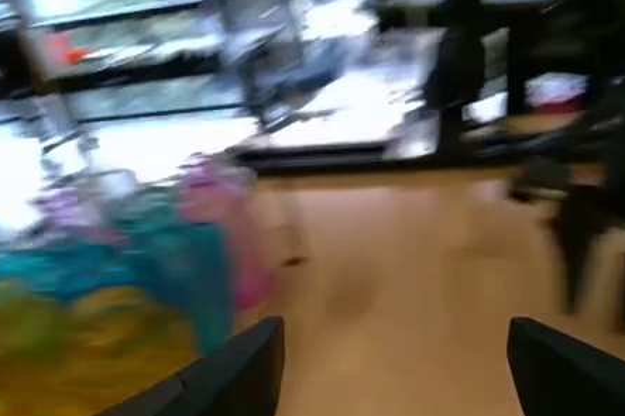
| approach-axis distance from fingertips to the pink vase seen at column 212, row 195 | 24 centimeters |
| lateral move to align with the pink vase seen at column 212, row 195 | 12 centimeters to the left |
